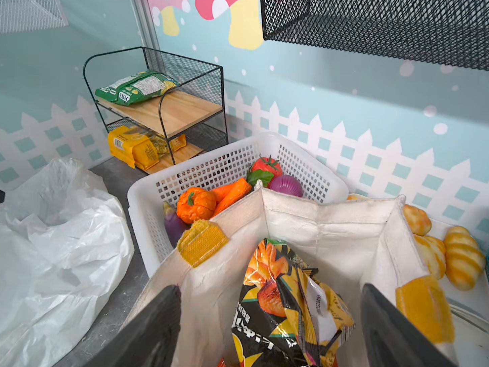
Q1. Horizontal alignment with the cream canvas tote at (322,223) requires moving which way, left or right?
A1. Right.

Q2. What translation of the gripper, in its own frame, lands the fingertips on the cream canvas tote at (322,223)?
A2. Right 5.7 centimetres, down 6.2 centimetres, forward 12.3 centimetres.

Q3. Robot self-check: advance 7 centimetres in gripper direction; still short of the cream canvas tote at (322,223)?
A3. Yes.

